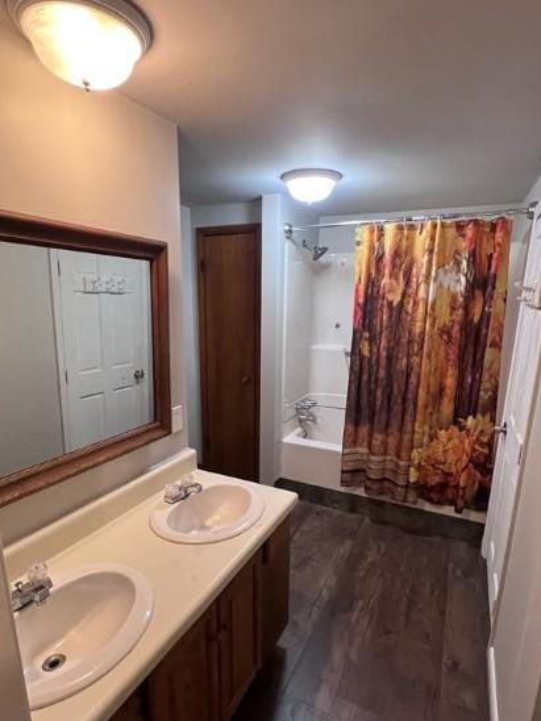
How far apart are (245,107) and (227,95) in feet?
0.33

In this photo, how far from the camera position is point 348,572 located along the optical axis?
2.44 metres

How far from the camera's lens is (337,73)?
1385 millimetres

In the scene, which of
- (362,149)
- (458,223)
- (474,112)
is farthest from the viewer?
(458,223)

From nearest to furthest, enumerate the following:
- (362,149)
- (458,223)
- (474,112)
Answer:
(474,112) < (362,149) < (458,223)

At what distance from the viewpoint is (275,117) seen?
1.69m

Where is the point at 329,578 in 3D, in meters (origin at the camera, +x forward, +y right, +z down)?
(2.39, 0.34, 1.27)

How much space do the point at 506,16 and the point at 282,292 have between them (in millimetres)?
2072

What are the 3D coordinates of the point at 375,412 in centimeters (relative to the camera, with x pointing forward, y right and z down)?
(310, 75, 39)

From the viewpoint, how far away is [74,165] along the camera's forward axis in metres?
1.39

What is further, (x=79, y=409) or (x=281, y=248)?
(x=281, y=248)

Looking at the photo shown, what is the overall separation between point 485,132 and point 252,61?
1.04 m

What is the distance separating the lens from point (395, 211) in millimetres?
3385

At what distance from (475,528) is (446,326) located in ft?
4.47

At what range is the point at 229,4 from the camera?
1086mm

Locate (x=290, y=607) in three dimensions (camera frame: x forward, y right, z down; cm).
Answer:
(215, 10, 131)

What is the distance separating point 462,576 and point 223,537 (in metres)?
1.77

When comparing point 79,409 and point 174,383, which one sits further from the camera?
point 174,383

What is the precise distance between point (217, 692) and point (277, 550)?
528 mm

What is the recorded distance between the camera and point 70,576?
46.7 inches

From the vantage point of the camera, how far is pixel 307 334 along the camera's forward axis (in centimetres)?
375

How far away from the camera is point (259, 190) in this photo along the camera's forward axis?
2.86 m

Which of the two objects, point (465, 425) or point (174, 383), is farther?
point (465, 425)
